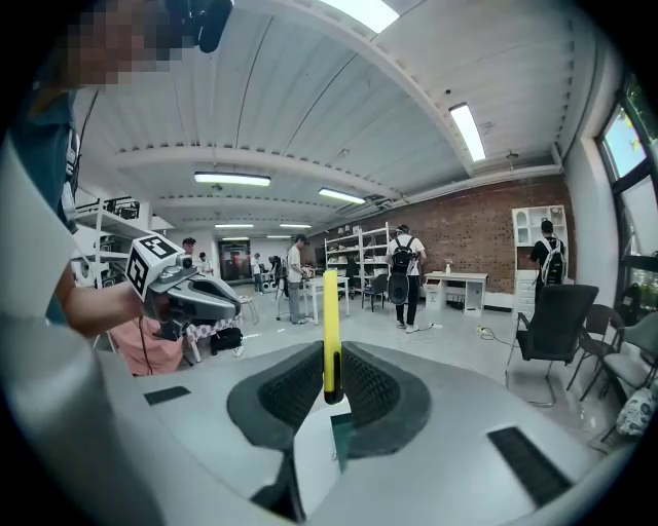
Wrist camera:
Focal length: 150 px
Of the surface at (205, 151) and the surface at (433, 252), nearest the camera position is the surface at (205, 151).
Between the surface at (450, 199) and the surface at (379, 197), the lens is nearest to the surface at (450, 199).
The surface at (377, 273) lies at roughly 4.41 m from the camera.
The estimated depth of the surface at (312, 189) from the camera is 3.93 m.
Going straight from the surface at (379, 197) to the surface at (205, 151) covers 4.34 m.
